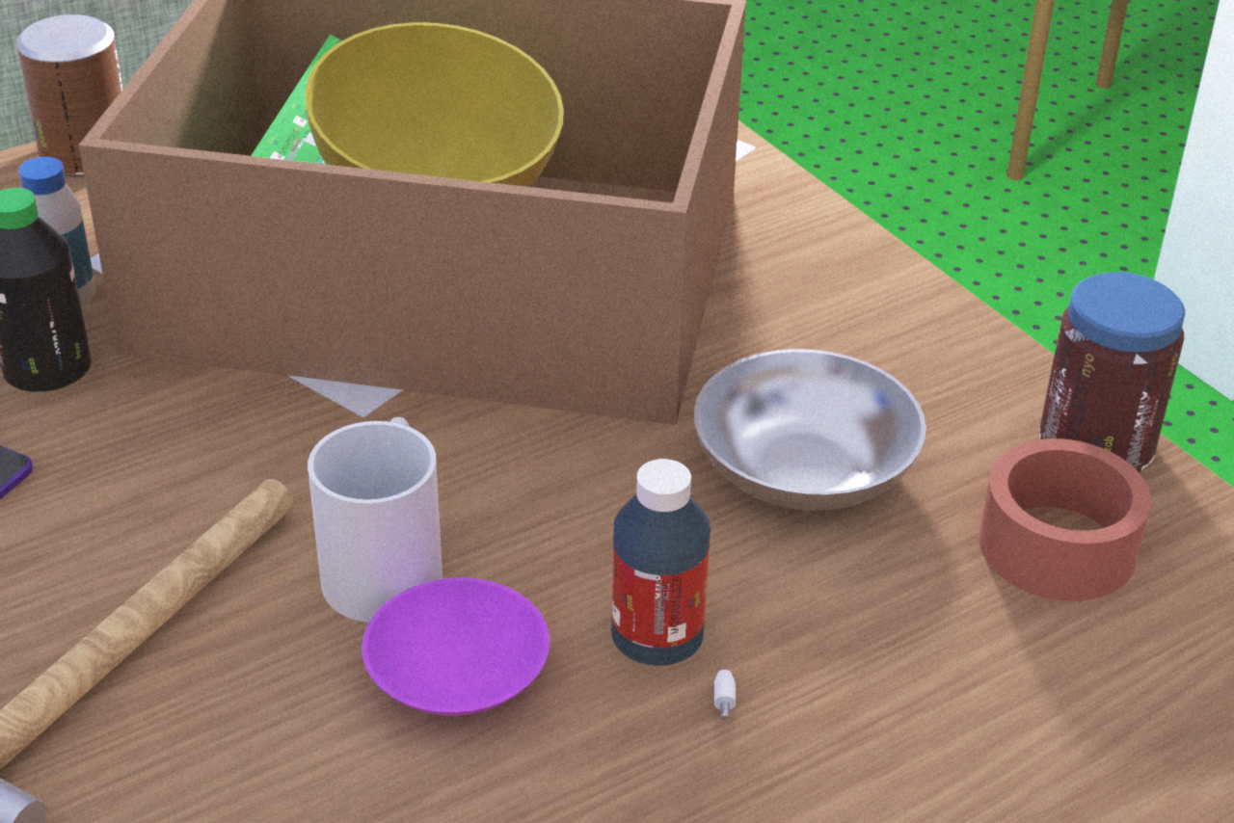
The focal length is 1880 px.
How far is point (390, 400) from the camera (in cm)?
129.4
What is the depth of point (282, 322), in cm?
128.5
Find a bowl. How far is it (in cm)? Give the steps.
Pixel: (809, 428)
Edge pixels: (694, 417), (923, 442)
Size in the image = sqrt((923 - 694)**2 + (442 - 417)**2) = 230 px
Physical size ~ 14.9 cm
Distance = focal length * physical size / size in the image = 1880 * 14.9 / 230 = 121.8 cm
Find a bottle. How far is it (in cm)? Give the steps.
Pixel: (659, 568)
Edge pixels: (613, 561), (708, 563)
Size in the image = sqrt((708 - 613)**2 + (563 - 561)**2) = 95 px
Physical size ~ 5.4 cm
Distance = focal length * physical size / size in the image = 1880 * 5.4 / 95 = 106.9 cm
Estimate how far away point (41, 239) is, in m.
1.24
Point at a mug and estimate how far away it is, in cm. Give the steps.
Pixel: (374, 531)
Edge pixels: (367, 422), (387, 601)
Size in the image = sqrt((387 - 367)**2 + (601 - 422)**2) = 180 px
Physical size ~ 10.7 cm
Distance = focal length * physical size / size in the image = 1880 * 10.7 / 180 = 111.8 cm
